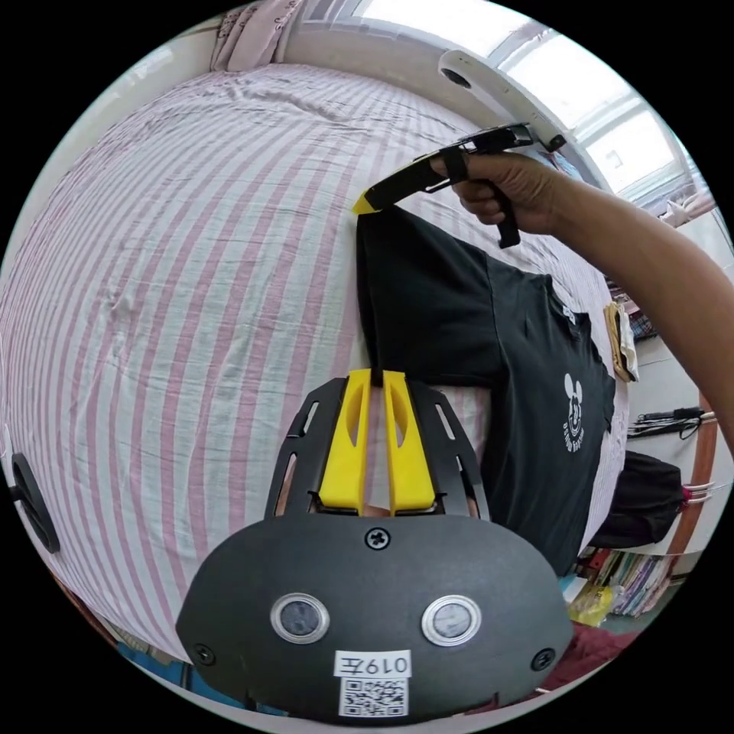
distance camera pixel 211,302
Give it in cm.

18.0 cm

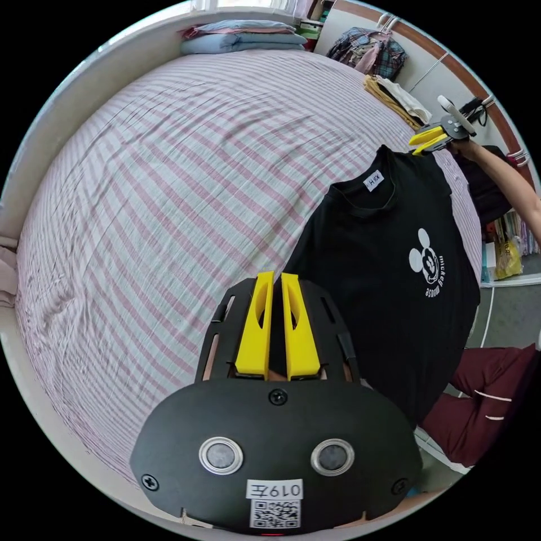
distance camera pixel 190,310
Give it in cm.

24.7 cm

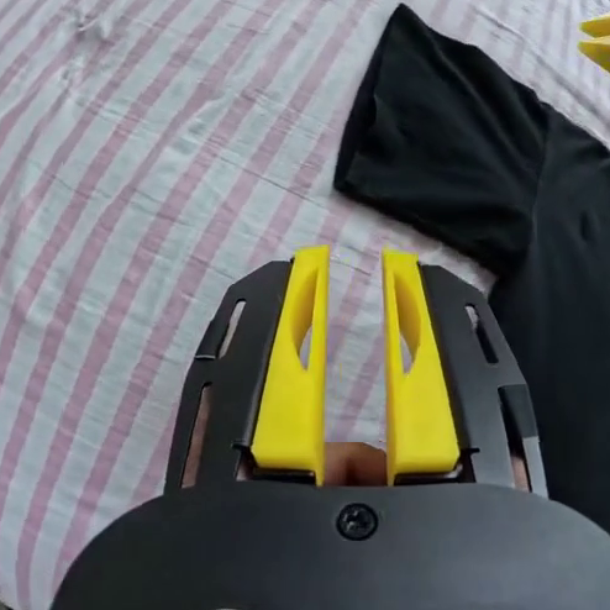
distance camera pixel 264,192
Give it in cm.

28.5 cm

